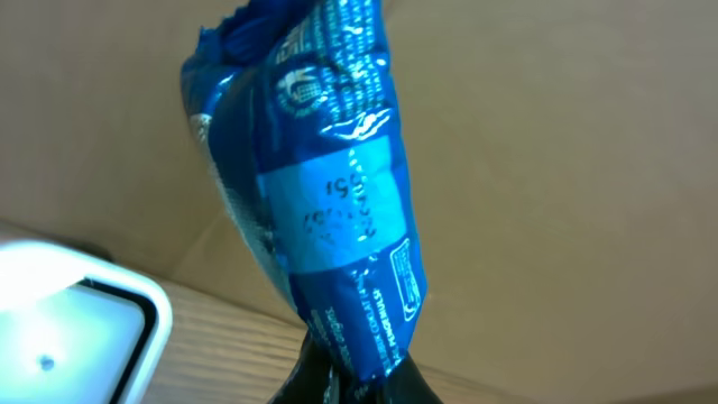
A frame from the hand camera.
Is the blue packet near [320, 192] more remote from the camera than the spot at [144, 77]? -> no
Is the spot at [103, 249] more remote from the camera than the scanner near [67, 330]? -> yes
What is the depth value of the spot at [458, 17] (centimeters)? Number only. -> 16.0
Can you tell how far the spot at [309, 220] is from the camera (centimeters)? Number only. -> 6.4
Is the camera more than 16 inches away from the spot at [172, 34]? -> no
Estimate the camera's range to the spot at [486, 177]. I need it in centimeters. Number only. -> 23.1
